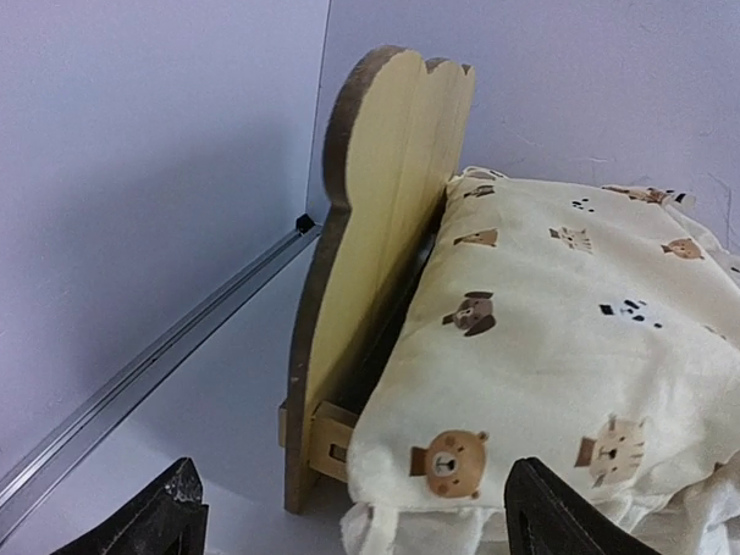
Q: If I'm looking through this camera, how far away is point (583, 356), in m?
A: About 0.161 m from the camera.
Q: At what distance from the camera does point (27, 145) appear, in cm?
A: 19.2 cm.
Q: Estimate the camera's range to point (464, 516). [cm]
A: Roughly 13.2 cm from the viewpoint.
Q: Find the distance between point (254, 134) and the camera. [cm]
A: 45.0 cm from the camera.
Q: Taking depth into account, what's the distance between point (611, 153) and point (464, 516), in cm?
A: 51.6 cm or so.
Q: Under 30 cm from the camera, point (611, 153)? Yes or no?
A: no
